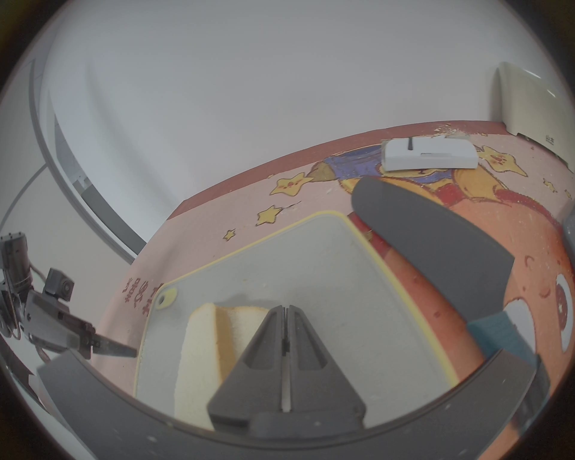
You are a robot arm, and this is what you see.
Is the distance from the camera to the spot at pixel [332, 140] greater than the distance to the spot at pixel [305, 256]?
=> Yes
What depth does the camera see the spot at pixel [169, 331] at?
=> Around 11.6 centimetres
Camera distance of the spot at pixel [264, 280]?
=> Around 11.9 centimetres
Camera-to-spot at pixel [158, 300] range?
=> Around 16.2 centimetres
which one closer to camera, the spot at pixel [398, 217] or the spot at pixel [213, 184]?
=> The spot at pixel [398, 217]
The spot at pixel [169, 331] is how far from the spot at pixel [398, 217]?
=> Around 23.8 centimetres
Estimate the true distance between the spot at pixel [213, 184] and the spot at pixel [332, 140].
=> Around 38.3 centimetres
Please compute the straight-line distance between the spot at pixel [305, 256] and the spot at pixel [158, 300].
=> Around 20.8 centimetres
